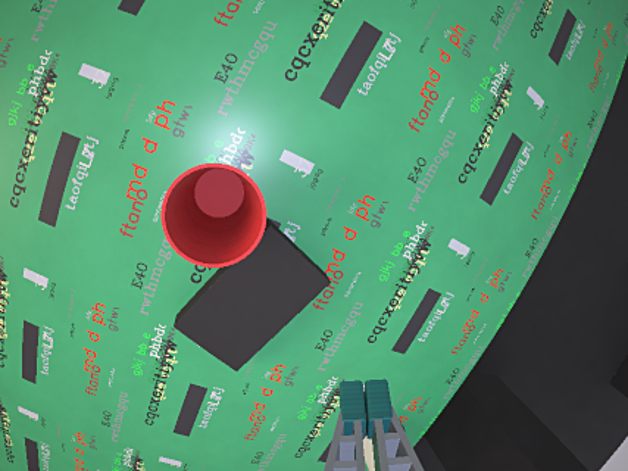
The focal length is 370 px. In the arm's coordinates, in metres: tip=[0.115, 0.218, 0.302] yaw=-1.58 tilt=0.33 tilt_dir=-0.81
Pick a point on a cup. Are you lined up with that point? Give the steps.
Cup: at (213, 215)
Spot straight below the gripper: (274, 209)
Error right in the picture ~ -0.065 m
Error up in the picture ~ 0.001 m
Picture right, in the arm's axes = (cos(yaw), sin(yaw)) = (cos(-1.58), sin(-1.58)) = (-0.009, -1.000)
Picture up, in the arm's axes = (-sin(yaw), cos(yaw)) = (1.000, -0.009)
Move = error right * picture right + error up * picture up = -0.065 * (-0.009, -1.000) + 0.001 * (1.000, -0.009) = (0.002, 0.065) m
New position = tip + move = (0.115, 0.218) + (0.002, 0.065) = (0.117, 0.283) m
Length of the move = sqrt(0.002**2 + 0.065**2) = 0.065 m
Lined up (within 0.02 m)? 0.065 >= 0.02, so no
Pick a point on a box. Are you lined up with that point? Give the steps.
Box: at (252, 299)
Spot straight below the gripper: (274, 209)
Error right in the picture ~ -0.035 m
Error up in the picture ~ -0.087 m
Picture right, in the arm's axes = (cos(yaw), sin(yaw)) = (cos(-1.58), sin(-1.58)) = (-0.009, -1.000)
Picture up, in the arm's axes = (-sin(yaw), cos(yaw)) = (1.000, -0.009)
Move = error right * picture right + error up * picture up = -0.035 * (-0.009, -1.000) + (-0.087) * (1.000, -0.009) = (-0.087, 0.036) m
New position = tip + move = (0.115, 0.218) + (-0.087, 0.036) = (0.028, 0.254) m
Length of the move = sqrt((-0.087)**2 + 0.036**2) = 0.094 m
Lined up (within 0.02 m)? 0.094 >= 0.02, so no
